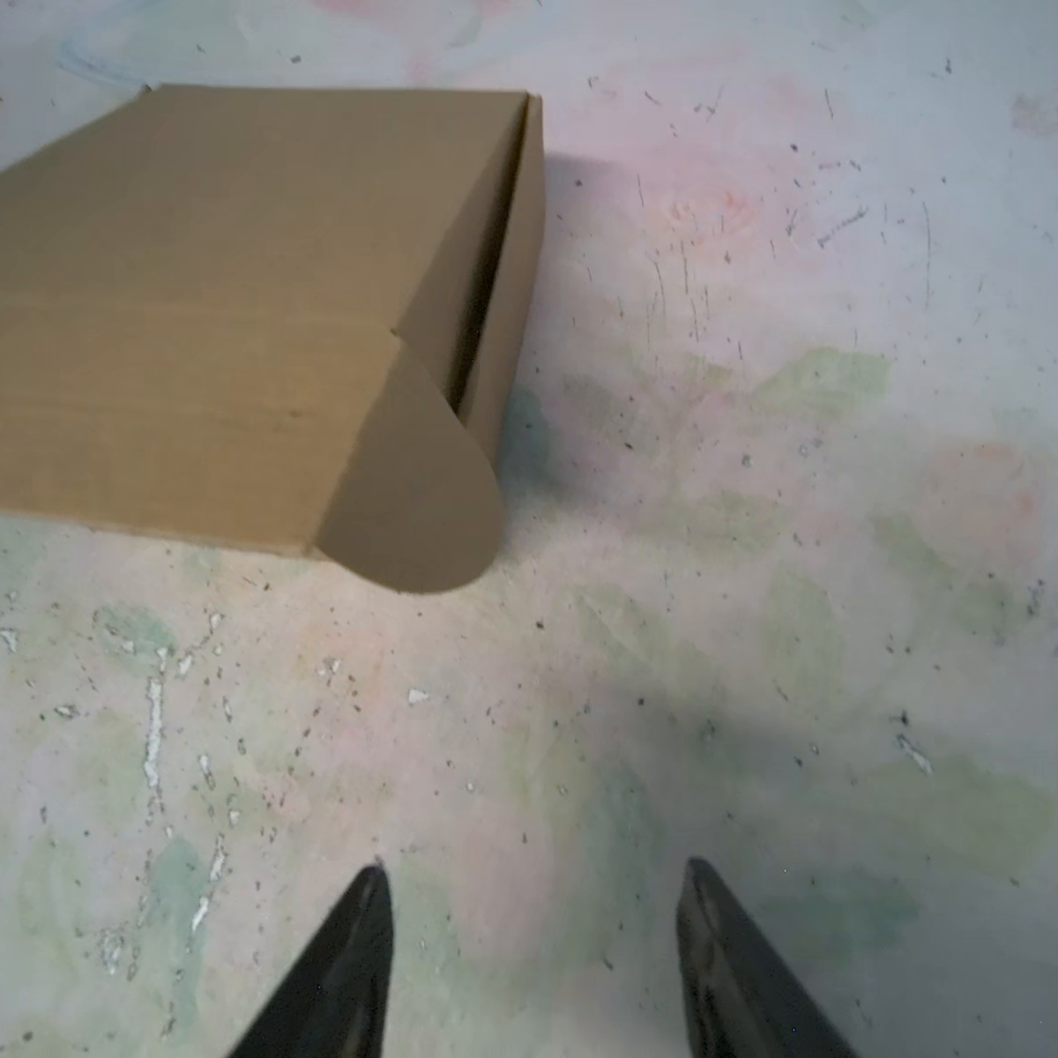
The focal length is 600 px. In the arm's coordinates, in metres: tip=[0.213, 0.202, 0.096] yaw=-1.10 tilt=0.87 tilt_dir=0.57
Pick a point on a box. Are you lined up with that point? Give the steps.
Box: at (197, 336)
Going straight down, the gripper lands at: (556, 863)
Error right in the picture ≈ -0.060 m
Error up in the picture ≈ 0.090 m
Picture right, in the arm's axes = (cos(yaw), sin(yaw)) = (cos(-1.10), sin(-1.10)) = (0.454, -0.891)
Picture up, in the arm's axes = (-sin(yaw), cos(yaw)) = (0.891, 0.454)
Move = error right × picture right + error up × picture up = -0.060 × (0.454, -0.891) + 0.090 × (0.891, 0.454) = (0.053, 0.094) m
Target = tip + move = (0.213, 0.202) + (0.053, 0.094) = (0.266, 0.296) m
Distance to move = √(0.053² + 0.094²) = 0.108 m
Lined up (within 0.02 m)? 0.108 ≥ 0.02, so no
